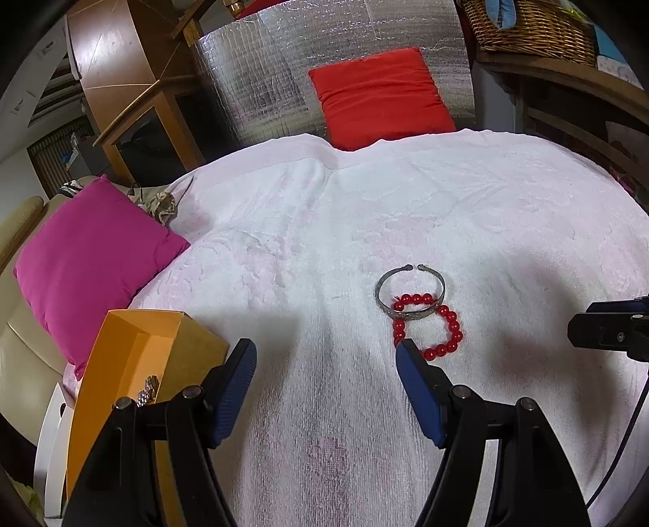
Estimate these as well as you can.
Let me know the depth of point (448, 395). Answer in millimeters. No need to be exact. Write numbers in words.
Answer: Seventy-two millimetres.
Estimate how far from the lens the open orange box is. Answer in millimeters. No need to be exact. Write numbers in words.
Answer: Two hundred forty-eight millimetres.
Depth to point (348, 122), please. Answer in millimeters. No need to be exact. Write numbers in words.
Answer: Six hundred thirty-six millimetres.
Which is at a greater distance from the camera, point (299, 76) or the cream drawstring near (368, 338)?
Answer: Not in view.
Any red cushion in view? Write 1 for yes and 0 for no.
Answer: 1
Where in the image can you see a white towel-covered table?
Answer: (324, 226)
